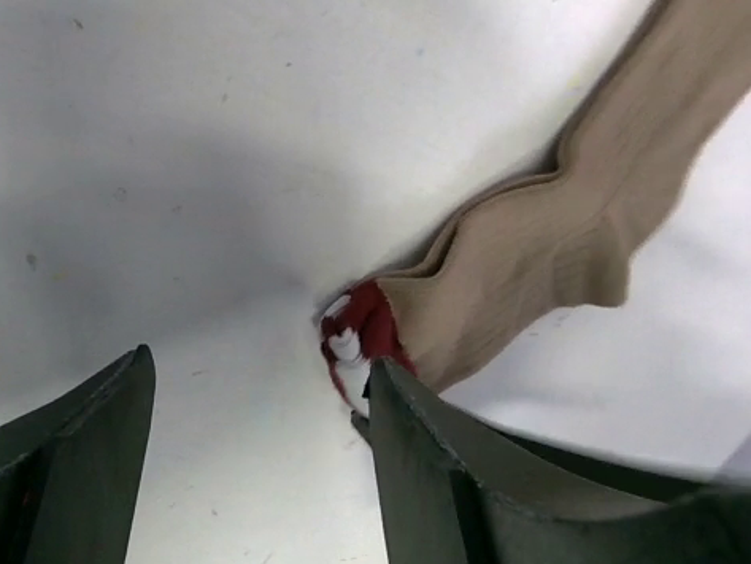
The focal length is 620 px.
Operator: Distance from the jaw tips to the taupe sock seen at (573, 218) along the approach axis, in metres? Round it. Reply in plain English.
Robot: The approach-axis offset between the TCP and the taupe sock seen at (573, 218) is 0.08 metres.
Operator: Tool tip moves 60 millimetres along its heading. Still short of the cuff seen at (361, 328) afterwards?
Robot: no
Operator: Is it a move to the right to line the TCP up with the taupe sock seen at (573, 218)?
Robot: yes
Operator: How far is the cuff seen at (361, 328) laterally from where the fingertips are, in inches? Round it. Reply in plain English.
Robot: I need to move sideways to line up with the cuff seen at (361, 328), and the move is 1 inch right.
